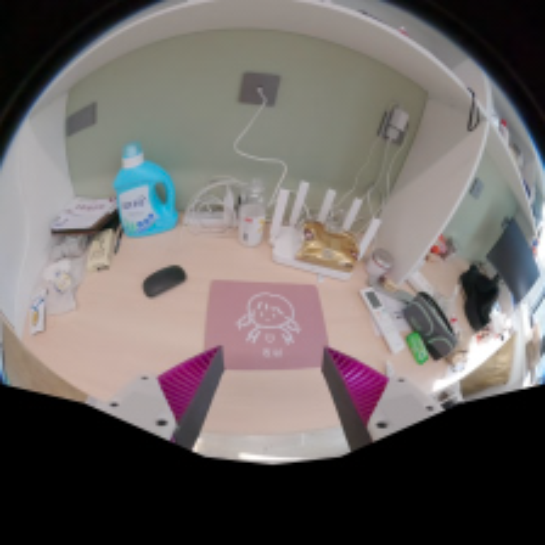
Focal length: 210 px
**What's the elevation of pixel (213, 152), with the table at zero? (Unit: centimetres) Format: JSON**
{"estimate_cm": 21.3}

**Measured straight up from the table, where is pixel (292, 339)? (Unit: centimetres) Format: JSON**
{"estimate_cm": 0.0}

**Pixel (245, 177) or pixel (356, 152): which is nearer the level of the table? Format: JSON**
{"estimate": "pixel (245, 177)"}

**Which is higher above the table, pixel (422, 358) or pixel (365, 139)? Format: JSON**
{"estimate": "pixel (365, 139)"}

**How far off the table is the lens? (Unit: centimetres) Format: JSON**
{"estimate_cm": 41.0}

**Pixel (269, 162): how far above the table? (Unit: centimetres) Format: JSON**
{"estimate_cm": 19.6}

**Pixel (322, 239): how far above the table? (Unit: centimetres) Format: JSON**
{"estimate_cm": 9.3}

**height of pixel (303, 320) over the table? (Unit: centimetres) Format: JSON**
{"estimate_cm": 0.0}

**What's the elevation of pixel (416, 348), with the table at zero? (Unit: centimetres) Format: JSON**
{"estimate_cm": 2.0}

